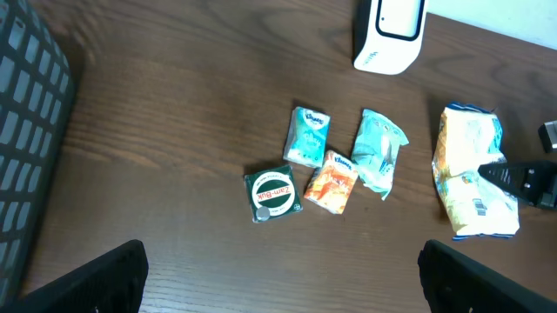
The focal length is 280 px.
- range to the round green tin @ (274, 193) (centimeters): 36
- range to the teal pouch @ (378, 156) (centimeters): 39
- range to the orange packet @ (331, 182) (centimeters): 37
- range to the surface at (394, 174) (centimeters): 43
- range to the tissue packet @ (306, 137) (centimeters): 38
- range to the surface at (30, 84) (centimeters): 25
